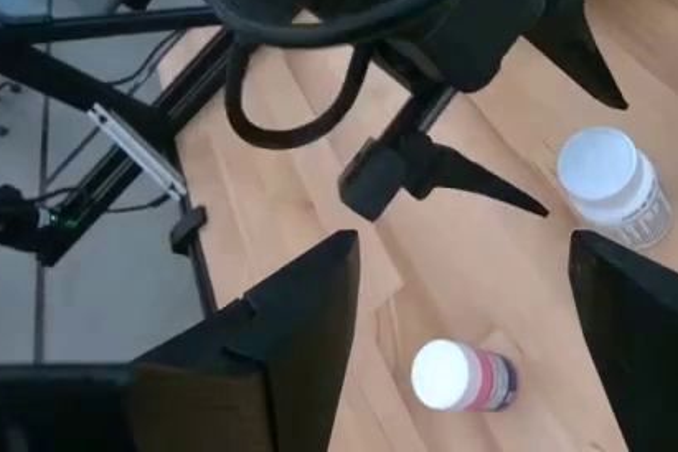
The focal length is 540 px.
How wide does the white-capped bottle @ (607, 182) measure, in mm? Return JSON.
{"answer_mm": 49}
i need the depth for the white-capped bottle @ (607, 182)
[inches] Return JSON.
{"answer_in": 11.1}
